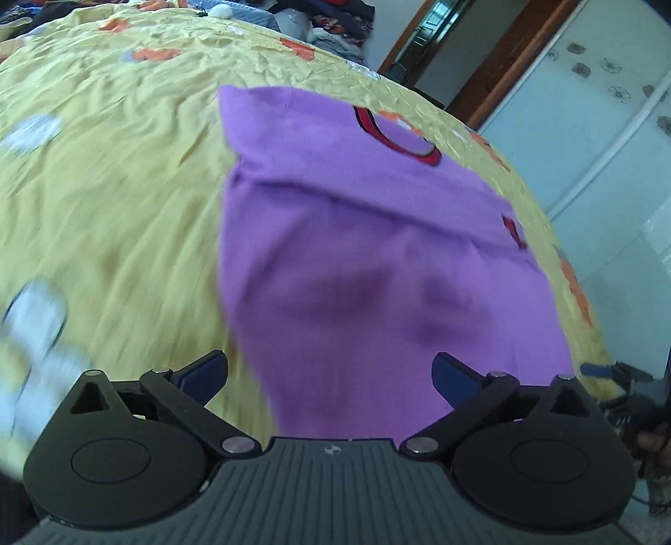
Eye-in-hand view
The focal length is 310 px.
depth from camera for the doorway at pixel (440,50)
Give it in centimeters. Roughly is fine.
307

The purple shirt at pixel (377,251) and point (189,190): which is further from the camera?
purple shirt at pixel (377,251)

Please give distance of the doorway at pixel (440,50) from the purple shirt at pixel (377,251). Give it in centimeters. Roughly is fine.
435

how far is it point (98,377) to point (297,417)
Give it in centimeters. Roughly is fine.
10

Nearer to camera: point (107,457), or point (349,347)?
point (107,457)

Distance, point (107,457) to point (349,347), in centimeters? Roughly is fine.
16

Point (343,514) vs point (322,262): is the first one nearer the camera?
yep

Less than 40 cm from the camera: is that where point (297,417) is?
yep

